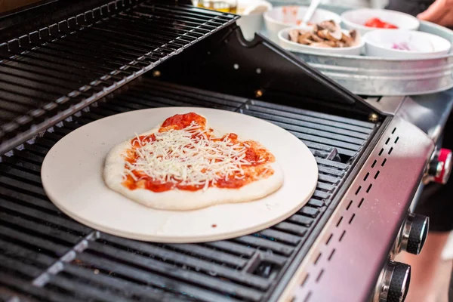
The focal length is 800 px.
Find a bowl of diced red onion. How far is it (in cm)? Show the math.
Location: (405, 44)
Edge pixels: (365, 42), (451, 47)
Size in the image = sqrt((451 - 365)^2 + (47 - 42)^2) = 86 px
Real size ≈ 16.6 cm
Depth = focal length * real size / size in the image = 800 * 16.6 / 86 = 154.4 cm
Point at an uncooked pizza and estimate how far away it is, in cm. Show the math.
Location: (190, 167)
Edge pixels: (106, 164), (281, 170)
Size in the image = sqrt((281 - 106)^2 + (170 - 164)^2) = 175 px
Real size ≈ 24.1 cm
Depth = focal length * real size / size in the image = 800 * 24.1 / 175 = 110.2 cm
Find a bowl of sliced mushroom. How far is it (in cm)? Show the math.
Location: (322, 39)
Edge pixels: (278, 37), (364, 42)
Size in the image = sqrt((364 - 278)^2 + (42 - 37)^2) = 86 px
Real size ≈ 15.9 cm
Depth = focal length * real size / size in the image = 800 * 15.9 / 86 = 147.9 cm
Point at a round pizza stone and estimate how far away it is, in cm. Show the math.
Location: (158, 225)
Edge pixels: (43, 180), (315, 182)
Size in the image = sqrt((315 - 43)^2 + (182 - 180)^2) = 272 px
Real size ≈ 36.1 cm
Depth = focal length * real size / size in the image = 800 * 36.1 / 272 = 106.2 cm
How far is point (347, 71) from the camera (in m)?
1.374
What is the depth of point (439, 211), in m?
1.792
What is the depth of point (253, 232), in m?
1.003
